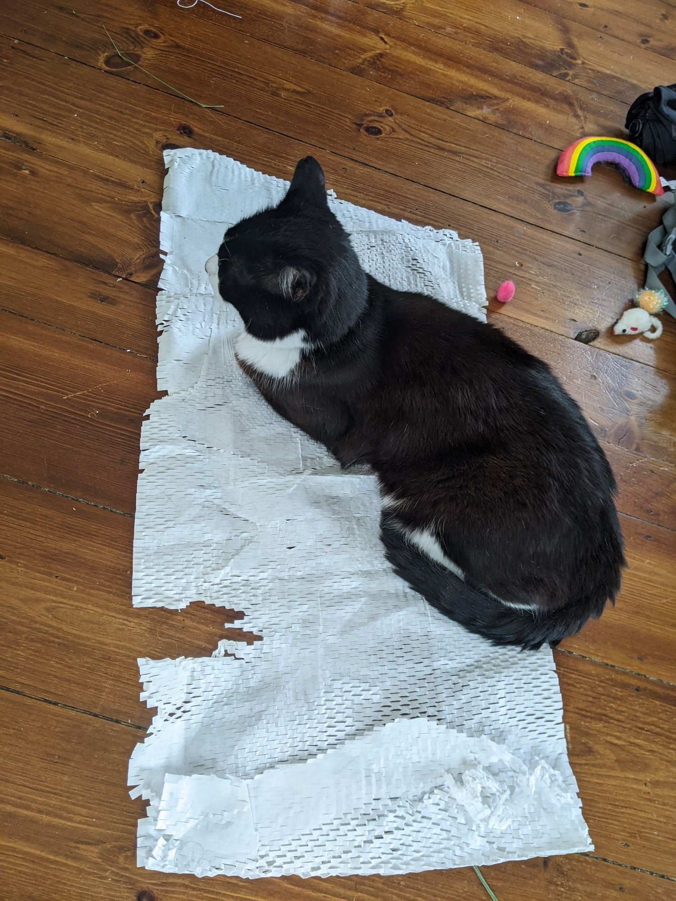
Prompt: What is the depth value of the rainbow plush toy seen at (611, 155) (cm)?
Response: 96.2 cm

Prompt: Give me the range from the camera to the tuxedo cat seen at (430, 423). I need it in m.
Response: 0.682 m

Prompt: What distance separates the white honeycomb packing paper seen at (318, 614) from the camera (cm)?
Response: 71.6 cm

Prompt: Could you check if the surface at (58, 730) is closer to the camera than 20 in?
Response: nope

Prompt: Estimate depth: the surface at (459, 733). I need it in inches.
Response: 27.3 in

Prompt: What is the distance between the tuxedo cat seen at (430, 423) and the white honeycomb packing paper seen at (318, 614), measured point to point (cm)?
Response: 19.2 cm

